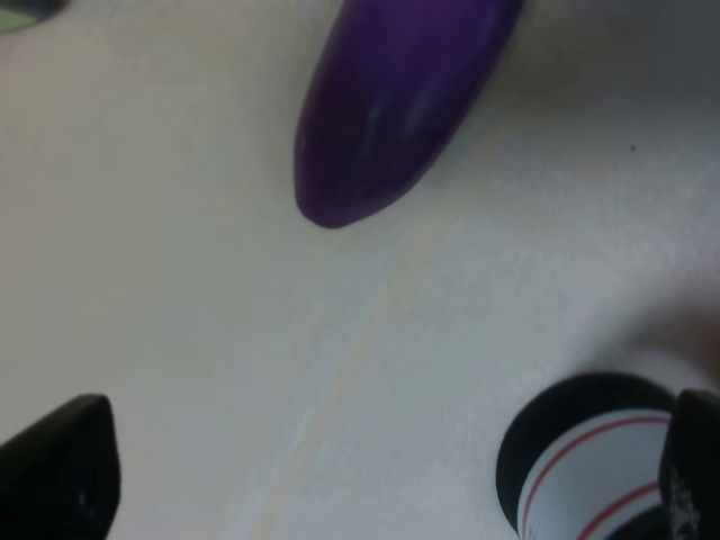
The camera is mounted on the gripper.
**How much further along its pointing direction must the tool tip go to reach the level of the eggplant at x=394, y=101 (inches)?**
~4.6 inches

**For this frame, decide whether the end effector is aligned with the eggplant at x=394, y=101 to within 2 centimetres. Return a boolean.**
false

